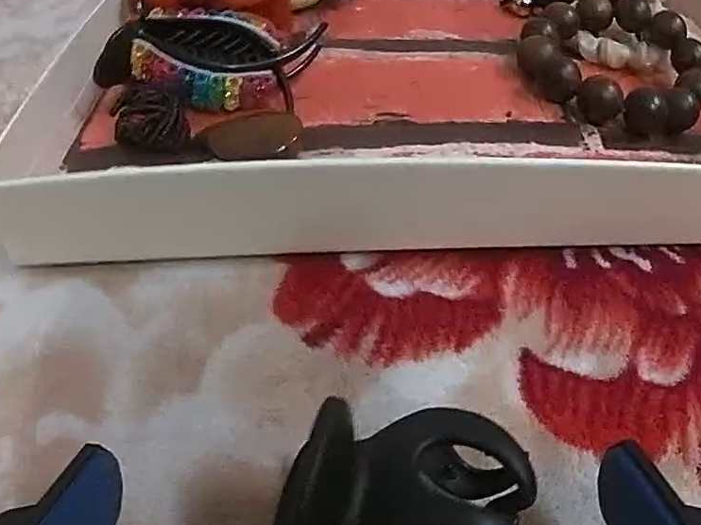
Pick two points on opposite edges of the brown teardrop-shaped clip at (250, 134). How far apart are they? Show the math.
Real span ≈ 3.8 cm
Endpoints: (197, 138), (300, 132)
Span in pixels = √((300 − 197)² + (138 − 132)²) = 103 px
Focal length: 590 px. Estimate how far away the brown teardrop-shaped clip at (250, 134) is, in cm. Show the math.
Depth = focal length × real span / span in pixels = 590 × 3.8 / 103 = 21.8 cm
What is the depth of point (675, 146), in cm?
21.1
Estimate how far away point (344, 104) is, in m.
0.224
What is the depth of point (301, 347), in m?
0.154
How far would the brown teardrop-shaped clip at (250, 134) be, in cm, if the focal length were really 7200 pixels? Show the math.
Depth = focal length × real span / span in pixels = 7200 × 3.8 / 103 = 265.6 cm
